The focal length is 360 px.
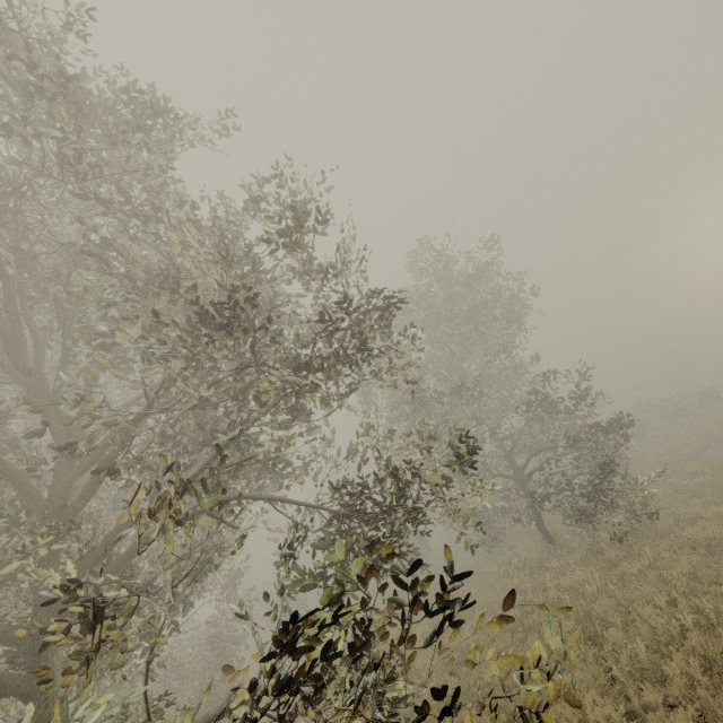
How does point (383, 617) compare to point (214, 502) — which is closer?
point (214, 502)

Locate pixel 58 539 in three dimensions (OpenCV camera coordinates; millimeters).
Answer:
(-4362, 2559, 5199)

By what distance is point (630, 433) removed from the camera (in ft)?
112

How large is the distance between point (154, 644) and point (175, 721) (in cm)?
534

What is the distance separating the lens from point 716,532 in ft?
34.6

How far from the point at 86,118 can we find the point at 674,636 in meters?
15.1

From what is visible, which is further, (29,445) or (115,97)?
(29,445)

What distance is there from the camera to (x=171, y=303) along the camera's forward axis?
654 centimetres

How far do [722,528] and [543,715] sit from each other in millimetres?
12486

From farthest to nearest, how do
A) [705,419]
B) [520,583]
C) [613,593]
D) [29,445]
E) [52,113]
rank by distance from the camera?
[705,419]
[520,583]
[613,593]
[29,445]
[52,113]

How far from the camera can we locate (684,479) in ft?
56.3

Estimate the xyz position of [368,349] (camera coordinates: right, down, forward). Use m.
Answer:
(0.12, -0.19, 5.71)

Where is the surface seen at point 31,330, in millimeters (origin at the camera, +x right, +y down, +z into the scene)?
(-5938, -558, 6496)

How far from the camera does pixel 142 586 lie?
644cm

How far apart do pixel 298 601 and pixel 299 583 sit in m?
28.7

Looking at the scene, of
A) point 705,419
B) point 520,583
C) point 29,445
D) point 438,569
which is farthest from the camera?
point 705,419

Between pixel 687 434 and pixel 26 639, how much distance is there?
34.4 m

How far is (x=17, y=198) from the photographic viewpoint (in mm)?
5867

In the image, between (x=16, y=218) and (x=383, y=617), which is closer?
(x=383, y=617)

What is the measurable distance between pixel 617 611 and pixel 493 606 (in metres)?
4.95

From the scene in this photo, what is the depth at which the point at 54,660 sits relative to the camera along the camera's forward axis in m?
4.78

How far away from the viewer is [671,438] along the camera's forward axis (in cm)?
2711
